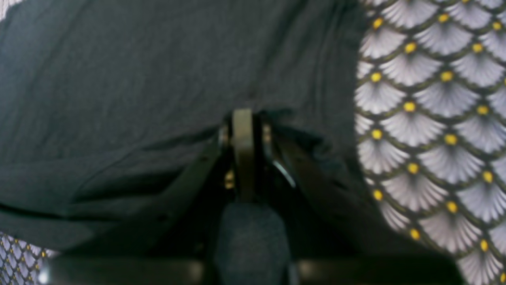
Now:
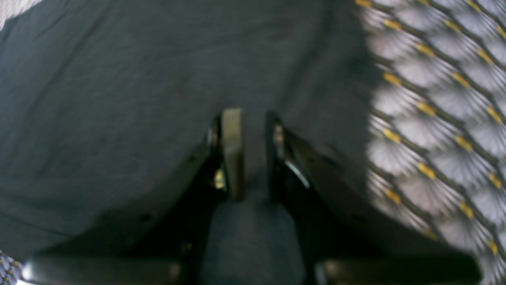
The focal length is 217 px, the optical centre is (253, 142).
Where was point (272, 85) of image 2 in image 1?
[260, 39]
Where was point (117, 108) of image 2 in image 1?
[111, 77]
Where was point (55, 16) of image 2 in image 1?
out of view
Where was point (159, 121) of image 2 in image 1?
[151, 85]
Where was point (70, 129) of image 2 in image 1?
[67, 102]
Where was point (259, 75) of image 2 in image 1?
[247, 30]
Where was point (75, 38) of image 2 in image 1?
[70, 15]
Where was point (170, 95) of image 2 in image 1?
[161, 59]
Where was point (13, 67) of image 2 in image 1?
[13, 49]
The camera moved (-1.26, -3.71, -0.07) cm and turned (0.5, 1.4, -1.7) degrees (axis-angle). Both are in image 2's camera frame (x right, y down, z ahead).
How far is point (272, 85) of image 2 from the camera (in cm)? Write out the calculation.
In image 1: (260, 39)
Lens distortion: small
Without the rotation = (260, 39) rotated by (-0.5, -1.4, 1.7) degrees = (258, 42)
Shift in y = 42 - 85 = -43 px
Pixels from centre = 42 - 142 = -100 px
Depth = (focal length · move down - pixels from centre · move ahead) / shift = (217 · (-3.71) - (-100) · (-0.07)) / (-43) = (-805.07 - 7) / (-43) = -812.07 / (-43) = 18.9 cm
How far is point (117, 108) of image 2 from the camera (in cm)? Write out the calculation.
In image 1: (111, 77)
Lens distortion: small
Without the rotation = (111, 77) rotated by (-0.5, -1.4, 1.7) degrees = (106, 74)
Shift in y = 74 - 108 = -34 px
Pixels from centre = 74 - 142 = -68 px
Depth = (focal length · move down - pixels from centre · move ahead) / shift = (217 · (-3.71) - (-68) · (-0.07)) / (-34) = (-805.07 - 4.76) / (-34) = -809.83 / (-34) = 23.8 cm
